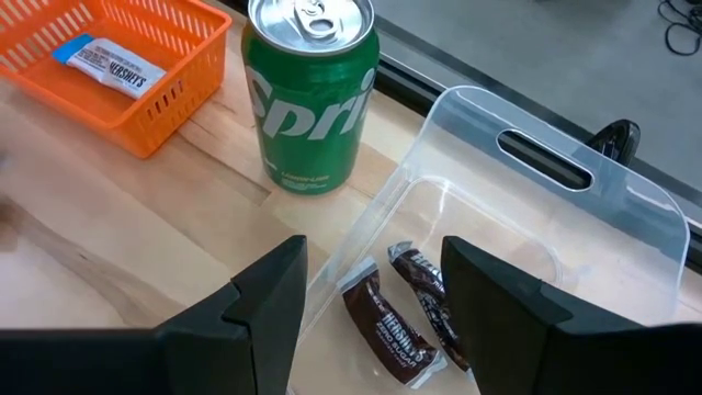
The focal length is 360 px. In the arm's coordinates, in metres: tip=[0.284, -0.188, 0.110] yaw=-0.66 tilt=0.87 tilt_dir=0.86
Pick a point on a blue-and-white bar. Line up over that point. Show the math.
Blue-and-white bar: pixel (110, 64)
Spot straight below the gripper: (358, 317)
Offset right in the picture ~ -0.184 m
Offset up in the picture ~ 0.179 m
Picture right, in the arm's axes = (cos(yaw), sin(yaw)) = (cos(-0.66), sin(-0.66)) = (0.790, -0.613)
Picture up, in the arm's axes = (-sin(yaw), cos(yaw)) = (0.613, 0.790)
Move = offset right * picture right + offset up * picture up = -0.184 * (0.790, -0.613) + 0.179 * (0.613, 0.790) = (-0.036, 0.254) m
New position = tip + move = (0.284, -0.188) + (-0.036, 0.254) = (0.248, 0.066) m
Length of the move = sqrt((-0.036)**2 + 0.254**2) = 0.257 m
Lined up before the move (within 0.02 m)? 0.257 >= 0.02, so no
